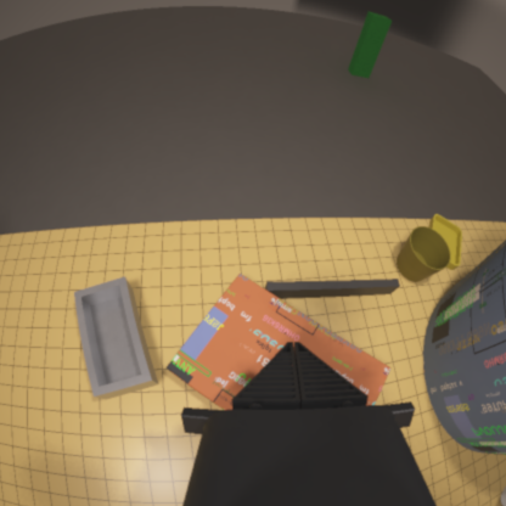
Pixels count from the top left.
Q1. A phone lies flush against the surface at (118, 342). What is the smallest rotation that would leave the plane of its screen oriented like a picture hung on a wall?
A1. roughly 90 deg

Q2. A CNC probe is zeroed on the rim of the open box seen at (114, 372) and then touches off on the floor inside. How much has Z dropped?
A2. roughly 0.8 inches

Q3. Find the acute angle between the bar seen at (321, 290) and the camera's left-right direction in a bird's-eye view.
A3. roughly 3 deg

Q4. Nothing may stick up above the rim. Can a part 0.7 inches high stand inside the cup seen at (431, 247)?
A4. yes

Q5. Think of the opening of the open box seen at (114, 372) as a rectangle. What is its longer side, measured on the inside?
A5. roughly 2.9 inches

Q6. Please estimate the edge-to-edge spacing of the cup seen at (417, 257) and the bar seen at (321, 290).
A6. roughly 0.8 inches

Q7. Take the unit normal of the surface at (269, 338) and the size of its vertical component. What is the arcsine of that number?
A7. roughly 90 deg

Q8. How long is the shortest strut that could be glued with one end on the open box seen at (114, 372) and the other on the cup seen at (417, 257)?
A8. roughly 9.9 inches

